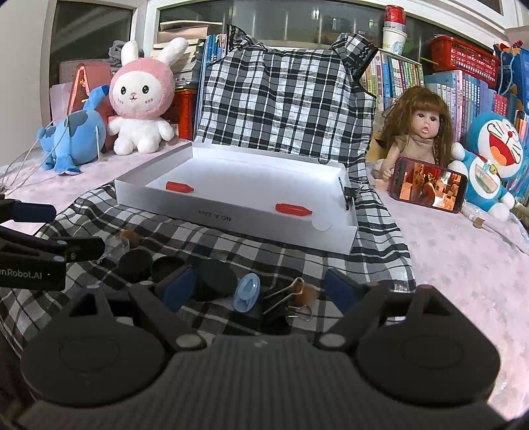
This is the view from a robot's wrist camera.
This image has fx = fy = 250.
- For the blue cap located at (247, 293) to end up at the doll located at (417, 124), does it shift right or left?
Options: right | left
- right
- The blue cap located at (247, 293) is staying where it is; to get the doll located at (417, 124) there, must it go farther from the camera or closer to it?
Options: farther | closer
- closer
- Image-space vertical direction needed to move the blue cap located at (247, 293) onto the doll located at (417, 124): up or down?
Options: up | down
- up
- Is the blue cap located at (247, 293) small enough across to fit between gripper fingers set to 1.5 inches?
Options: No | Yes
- Yes
